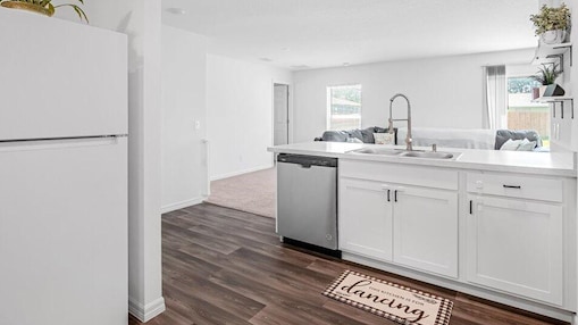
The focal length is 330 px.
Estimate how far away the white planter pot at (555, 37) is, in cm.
196.7
